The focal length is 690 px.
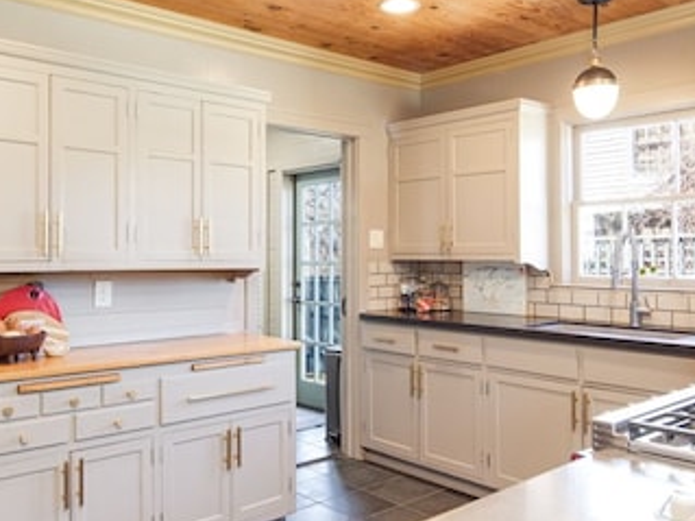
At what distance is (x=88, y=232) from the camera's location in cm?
305

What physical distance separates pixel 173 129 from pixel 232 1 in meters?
0.73

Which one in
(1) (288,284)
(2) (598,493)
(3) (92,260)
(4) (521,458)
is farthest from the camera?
(1) (288,284)

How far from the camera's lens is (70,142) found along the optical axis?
9.85 feet

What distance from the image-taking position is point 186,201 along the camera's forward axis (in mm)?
3381

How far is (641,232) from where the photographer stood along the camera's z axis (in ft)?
13.0

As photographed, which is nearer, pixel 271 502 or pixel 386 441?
pixel 271 502

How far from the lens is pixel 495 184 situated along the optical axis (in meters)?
4.17

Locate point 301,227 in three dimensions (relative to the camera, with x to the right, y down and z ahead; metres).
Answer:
(-0.42, -0.28, 6.29)

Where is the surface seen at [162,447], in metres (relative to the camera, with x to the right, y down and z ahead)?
(-0.80, 0.81, 2.88)

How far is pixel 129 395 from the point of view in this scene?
2.78m

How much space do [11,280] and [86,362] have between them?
640 mm

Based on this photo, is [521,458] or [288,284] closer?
[521,458]

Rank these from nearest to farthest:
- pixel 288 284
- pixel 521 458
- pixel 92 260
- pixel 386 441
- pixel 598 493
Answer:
pixel 598 493 < pixel 92 260 < pixel 521 458 < pixel 386 441 < pixel 288 284

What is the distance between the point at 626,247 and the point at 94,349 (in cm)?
294

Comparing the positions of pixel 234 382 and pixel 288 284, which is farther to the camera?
pixel 288 284

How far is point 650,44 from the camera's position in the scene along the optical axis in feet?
12.7

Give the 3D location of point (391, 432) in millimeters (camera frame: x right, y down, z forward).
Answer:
(279, 1121, 4348)

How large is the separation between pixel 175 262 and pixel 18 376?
102 centimetres

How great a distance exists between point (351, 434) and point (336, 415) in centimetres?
45

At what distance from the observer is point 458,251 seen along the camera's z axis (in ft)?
14.3

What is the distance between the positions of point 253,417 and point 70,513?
36.7 inches

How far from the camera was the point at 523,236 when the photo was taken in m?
4.05
